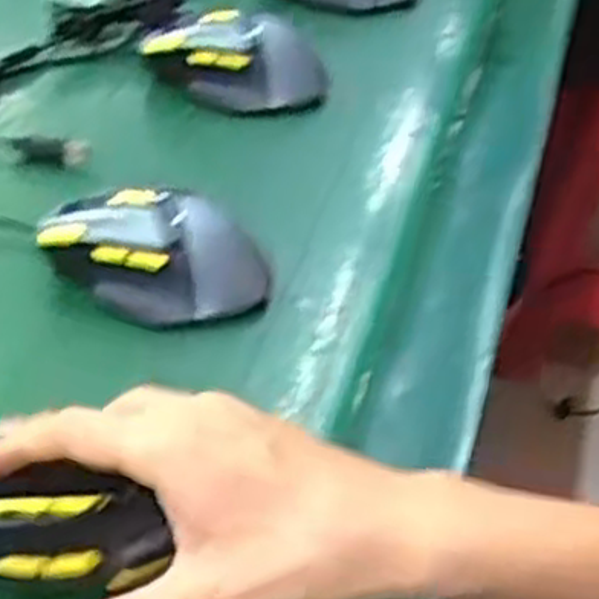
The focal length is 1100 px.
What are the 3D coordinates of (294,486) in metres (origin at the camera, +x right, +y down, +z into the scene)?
(-0.002, 0.062, 0.361)

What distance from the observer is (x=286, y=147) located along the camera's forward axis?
2.293ft

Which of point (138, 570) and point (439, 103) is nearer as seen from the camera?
point (138, 570)

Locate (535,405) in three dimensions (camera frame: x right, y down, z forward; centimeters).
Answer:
(32.4, 15.0, 157.0)

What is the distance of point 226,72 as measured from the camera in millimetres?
682

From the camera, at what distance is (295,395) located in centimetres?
49.2

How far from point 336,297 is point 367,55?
28.2 centimetres

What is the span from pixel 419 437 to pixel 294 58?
307mm

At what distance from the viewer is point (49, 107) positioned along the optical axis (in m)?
0.697

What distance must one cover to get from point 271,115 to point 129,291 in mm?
208

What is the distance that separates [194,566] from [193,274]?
7.78 inches

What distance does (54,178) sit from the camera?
2.048 feet

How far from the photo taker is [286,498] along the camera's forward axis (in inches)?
13.98

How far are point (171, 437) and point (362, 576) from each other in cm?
7.8

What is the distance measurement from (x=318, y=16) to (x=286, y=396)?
376 mm

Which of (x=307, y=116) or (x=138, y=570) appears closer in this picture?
(x=138, y=570)

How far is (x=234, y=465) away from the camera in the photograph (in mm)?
362

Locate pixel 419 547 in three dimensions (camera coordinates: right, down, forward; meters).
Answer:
(0.038, 0.080, 0.354)

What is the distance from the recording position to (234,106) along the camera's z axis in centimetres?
68.8

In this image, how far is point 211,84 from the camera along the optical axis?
68.6 cm
